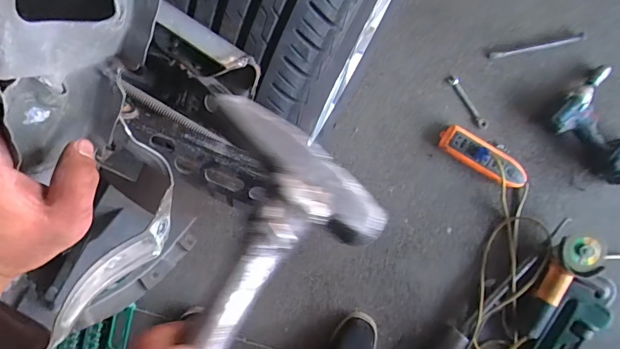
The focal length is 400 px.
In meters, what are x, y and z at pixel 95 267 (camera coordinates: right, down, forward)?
(-0.154, 0.067, 0.289)

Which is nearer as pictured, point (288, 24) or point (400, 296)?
point (288, 24)

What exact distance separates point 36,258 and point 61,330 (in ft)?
0.198

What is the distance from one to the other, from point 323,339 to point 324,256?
207mm

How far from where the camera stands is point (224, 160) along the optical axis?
0.338m

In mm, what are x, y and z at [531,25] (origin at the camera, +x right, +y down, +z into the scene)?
(577, -387, 1047)

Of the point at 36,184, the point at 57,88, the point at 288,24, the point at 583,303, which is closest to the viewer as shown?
the point at 57,88

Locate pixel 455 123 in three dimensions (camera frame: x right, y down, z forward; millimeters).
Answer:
(382, -135, 1053)

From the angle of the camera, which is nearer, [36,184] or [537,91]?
[36,184]

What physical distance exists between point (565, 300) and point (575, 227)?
7.18 inches

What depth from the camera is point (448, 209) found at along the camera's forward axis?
40.66 inches

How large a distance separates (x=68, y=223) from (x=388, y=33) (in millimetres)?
936

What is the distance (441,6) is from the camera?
1.016 metres

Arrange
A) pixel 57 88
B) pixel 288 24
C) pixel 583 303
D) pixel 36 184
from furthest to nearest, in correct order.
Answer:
1. pixel 583 303
2. pixel 288 24
3. pixel 36 184
4. pixel 57 88

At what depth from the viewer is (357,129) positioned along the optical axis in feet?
3.424

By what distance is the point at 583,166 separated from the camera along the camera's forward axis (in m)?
1.046

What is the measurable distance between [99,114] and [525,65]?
1.065 metres

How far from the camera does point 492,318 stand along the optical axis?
1.004 m

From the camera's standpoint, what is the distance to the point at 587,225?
3.286 ft

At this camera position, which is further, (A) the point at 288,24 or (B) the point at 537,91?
(B) the point at 537,91

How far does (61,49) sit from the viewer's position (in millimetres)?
214

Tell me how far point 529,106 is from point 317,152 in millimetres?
1004

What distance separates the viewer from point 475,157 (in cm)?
100.9
